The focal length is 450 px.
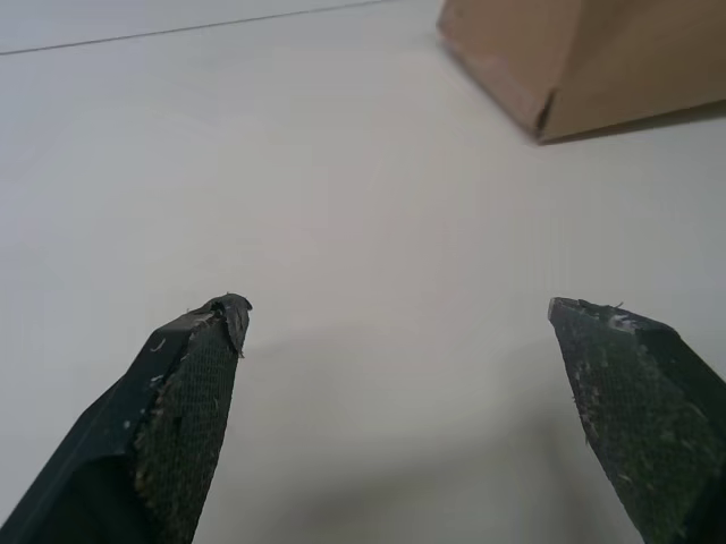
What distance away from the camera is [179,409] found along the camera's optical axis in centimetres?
6.8

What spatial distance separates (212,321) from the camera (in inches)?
3.33

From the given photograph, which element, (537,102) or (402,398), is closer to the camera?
(402,398)

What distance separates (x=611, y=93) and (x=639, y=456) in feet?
0.56

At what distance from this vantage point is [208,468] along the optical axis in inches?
3.04

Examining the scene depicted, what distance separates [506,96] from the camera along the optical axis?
0.21 meters

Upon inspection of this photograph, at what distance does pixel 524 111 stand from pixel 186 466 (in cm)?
19.5

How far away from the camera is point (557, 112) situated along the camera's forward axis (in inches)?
7.43

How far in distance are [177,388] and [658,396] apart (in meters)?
0.07

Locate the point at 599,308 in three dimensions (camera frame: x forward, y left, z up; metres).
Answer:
(0.087, -0.046, -0.007)

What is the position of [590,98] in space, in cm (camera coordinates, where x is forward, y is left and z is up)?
(18.6, -9.5, 7.4)

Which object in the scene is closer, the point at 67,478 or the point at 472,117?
the point at 67,478

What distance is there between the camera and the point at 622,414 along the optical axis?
7.3 centimetres

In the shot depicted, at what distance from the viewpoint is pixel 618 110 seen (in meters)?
0.20

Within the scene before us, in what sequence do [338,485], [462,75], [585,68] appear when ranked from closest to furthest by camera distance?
[338,485]
[585,68]
[462,75]

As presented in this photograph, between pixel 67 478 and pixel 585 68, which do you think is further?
pixel 585 68

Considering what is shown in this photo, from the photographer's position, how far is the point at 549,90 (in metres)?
0.18

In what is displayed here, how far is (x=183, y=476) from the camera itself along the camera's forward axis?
6.8cm

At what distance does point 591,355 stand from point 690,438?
0.02 m

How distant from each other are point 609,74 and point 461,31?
0.270ft

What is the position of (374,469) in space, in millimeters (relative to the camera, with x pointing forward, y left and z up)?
(102, -2, -45)

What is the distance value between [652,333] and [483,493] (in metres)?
0.05

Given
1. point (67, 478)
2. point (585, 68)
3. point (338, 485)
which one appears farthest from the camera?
point (585, 68)
